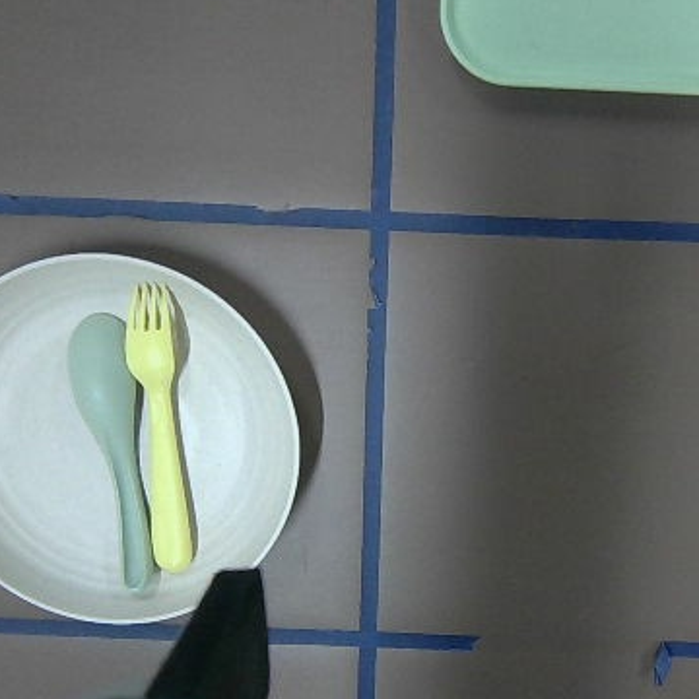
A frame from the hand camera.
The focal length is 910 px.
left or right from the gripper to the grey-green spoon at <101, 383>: left
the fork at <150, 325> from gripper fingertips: 14in
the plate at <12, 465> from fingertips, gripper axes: 10in to the left, 3in down, 12in forward
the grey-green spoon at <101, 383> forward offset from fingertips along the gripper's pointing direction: 12in
